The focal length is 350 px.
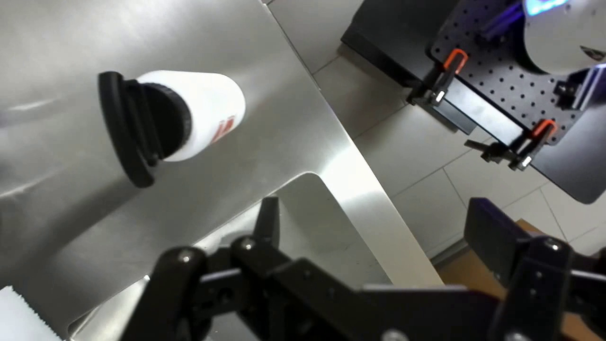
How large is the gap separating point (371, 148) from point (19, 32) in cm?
128.1

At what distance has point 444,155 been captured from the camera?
157.8 centimetres

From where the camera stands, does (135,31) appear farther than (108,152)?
No

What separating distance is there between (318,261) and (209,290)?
50.2cm

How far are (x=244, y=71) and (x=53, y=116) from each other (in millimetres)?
304

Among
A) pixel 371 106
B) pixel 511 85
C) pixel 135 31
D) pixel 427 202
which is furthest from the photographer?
pixel 427 202

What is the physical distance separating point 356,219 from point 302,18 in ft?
3.554

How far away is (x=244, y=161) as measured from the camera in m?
0.553

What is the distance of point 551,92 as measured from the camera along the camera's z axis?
635mm

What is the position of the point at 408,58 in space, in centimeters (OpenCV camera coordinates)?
(18.6, -20.6, 63.0)

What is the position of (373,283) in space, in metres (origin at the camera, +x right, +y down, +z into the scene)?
(0.118, 0.195, 0.606)

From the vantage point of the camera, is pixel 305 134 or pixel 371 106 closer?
pixel 305 134

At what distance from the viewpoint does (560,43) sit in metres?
0.528

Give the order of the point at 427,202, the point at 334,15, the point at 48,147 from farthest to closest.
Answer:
1. the point at 427,202
2. the point at 334,15
3. the point at 48,147

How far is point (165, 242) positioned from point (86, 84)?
0.276m

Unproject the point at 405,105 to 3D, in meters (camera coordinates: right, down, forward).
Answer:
(0.428, -0.288, 1.503)

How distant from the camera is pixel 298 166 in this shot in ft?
1.819

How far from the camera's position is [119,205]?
1.882 ft

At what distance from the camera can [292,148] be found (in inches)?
21.52

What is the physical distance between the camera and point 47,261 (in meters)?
0.600

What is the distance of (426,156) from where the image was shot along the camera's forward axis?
1577 millimetres

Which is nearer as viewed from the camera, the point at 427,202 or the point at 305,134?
the point at 305,134

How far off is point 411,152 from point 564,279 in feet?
5.051
